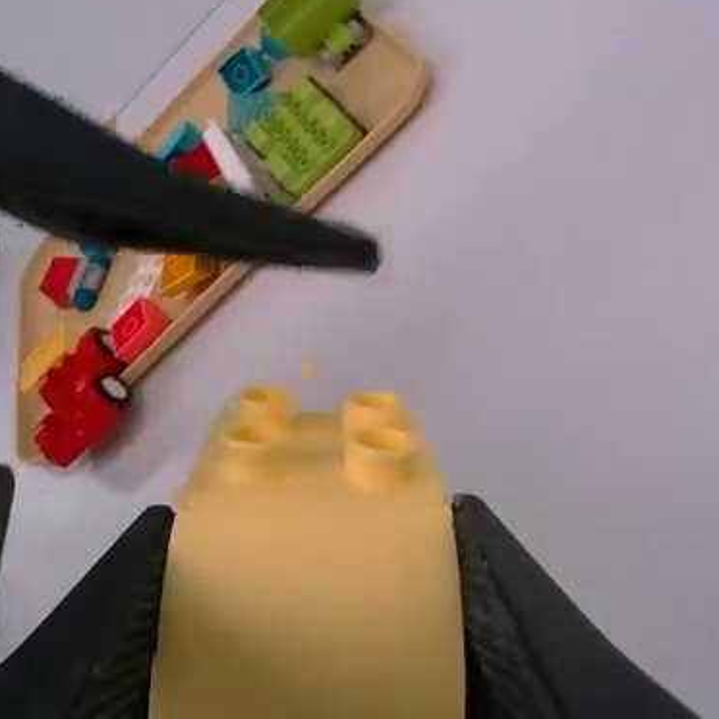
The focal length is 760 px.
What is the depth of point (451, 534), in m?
0.084
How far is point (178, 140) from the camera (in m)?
0.570
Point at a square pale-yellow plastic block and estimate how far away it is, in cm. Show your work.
Position in the image: (312, 602)
Opposite edges: (169, 553), (455, 553)
Span in pixels = 455 - 169 = 286 px
True span: about 3.1 cm
Distance from the camera = focal length * true span / span in pixels = 760 * 3.1 / 286 = 8.2 cm
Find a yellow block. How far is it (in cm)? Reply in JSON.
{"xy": [62, 337], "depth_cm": 55.0}
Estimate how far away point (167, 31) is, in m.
0.783
